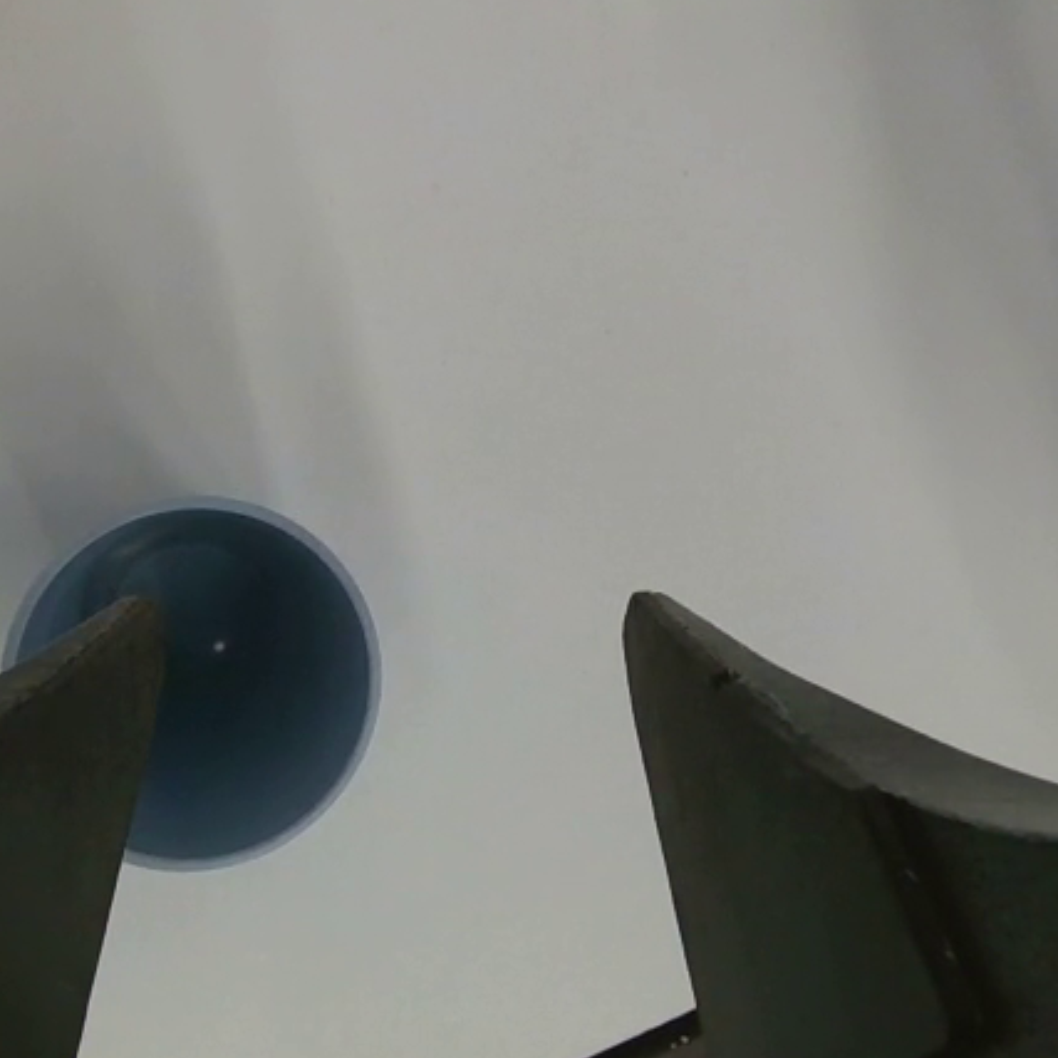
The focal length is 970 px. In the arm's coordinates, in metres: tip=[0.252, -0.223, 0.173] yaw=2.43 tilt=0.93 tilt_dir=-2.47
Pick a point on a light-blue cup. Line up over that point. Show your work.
Light-blue cup: pixel (271, 687)
Spot straight below the gripper: (322, 589)
Gap right in the image ≈ -0.005 m
Gap up in the image ≈ -0.032 m
Image right, in the arm's axes = (cos(yaw), sin(yaw)) = (cos(2.43), sin(2.43)) = (-0.757, 0.653)
Image up, in the arm's axes = (-sin(yaw), cos(yaw)) = (-0.653, -0.757)
Move = gap right * image right + gap up * image up = -0.005 * (-0.757, 0.653) + (-0.032) * (-0.653, -0.757) = (0.025, 0.021) m
New position = tip + move = (0.252, -0.223) + (0.025, 0.021) = (0.277, -0.202) m
Length of the move = sqrt(0.025^2 + 0.021^2) = 0.033 m
Lined up to begin with (within 0.02 m)? 0.033 >= 0.02, so no
